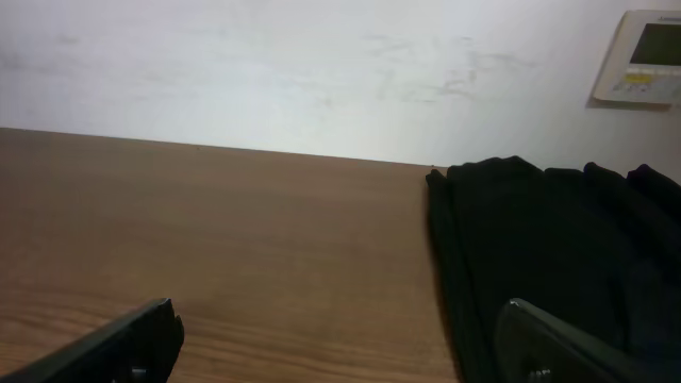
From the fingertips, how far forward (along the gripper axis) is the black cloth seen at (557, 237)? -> about 28.1 cm
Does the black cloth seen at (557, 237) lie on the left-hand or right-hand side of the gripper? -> right
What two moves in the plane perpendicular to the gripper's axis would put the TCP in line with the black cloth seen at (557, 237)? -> 26.2 cm to the right, then 15.2 cm down
